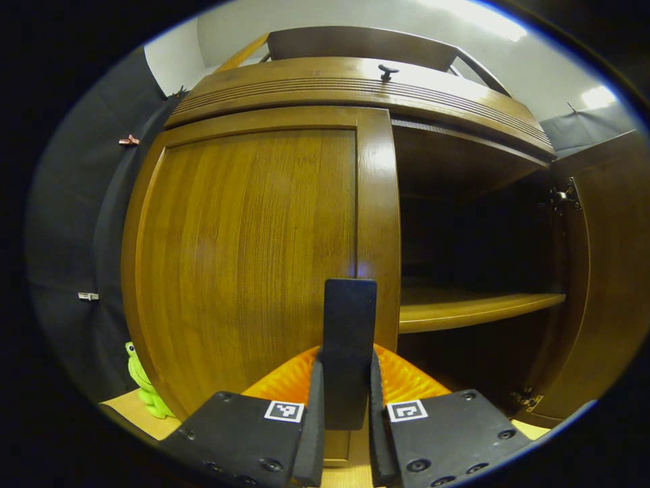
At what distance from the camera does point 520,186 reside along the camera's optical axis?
0.831 feet

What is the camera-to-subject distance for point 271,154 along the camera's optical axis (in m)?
0.16

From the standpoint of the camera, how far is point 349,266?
0.15 m

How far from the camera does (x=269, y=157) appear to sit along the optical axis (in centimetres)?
16.4

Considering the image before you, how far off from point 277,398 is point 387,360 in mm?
68

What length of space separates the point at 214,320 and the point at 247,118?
210mm

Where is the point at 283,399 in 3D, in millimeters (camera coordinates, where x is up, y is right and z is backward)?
(-79, -21, -73)

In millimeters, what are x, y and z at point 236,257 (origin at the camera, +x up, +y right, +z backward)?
(-11, -68, -156)

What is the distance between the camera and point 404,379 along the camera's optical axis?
0.08 meters

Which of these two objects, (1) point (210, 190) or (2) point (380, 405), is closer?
(2) point (380, 405)

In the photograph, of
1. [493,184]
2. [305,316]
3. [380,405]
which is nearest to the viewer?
[380,405]

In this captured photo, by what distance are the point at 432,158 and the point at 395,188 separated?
6.22 inches

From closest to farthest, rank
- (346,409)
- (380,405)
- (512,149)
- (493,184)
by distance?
1. (380,405)
2. (346,409)
3. (512,149)
4. (493,184)

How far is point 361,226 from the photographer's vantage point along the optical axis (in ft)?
0.50

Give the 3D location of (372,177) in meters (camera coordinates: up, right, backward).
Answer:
(0.058, 0.035, -0.156)

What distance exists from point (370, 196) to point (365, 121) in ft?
0.28

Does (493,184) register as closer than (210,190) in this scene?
No

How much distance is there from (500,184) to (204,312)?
0.47 m

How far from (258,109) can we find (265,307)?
0.707ft

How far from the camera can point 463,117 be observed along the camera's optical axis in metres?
0.17

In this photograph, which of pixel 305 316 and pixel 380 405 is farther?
pixel 305 316

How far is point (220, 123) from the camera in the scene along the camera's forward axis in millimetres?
171

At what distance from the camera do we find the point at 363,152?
15.9 centimetres
